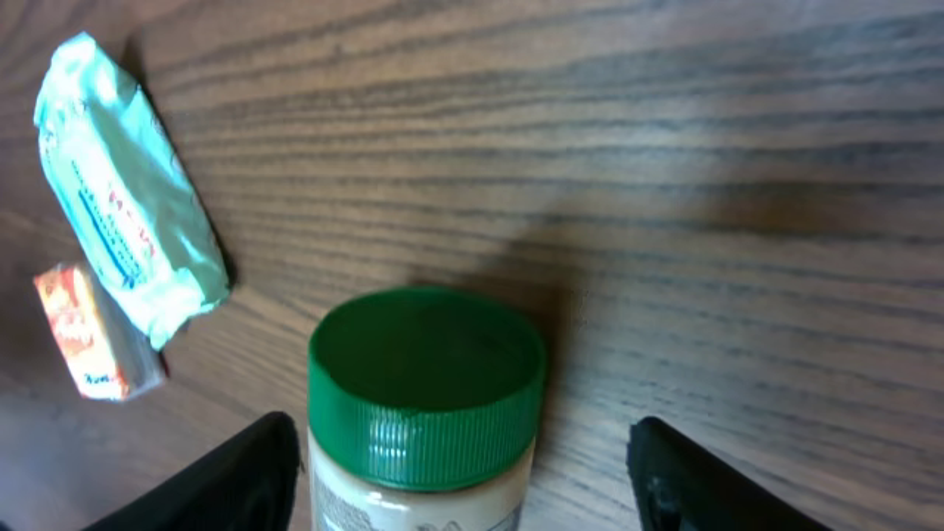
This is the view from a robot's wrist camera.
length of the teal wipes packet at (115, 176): 12.3 centimeters
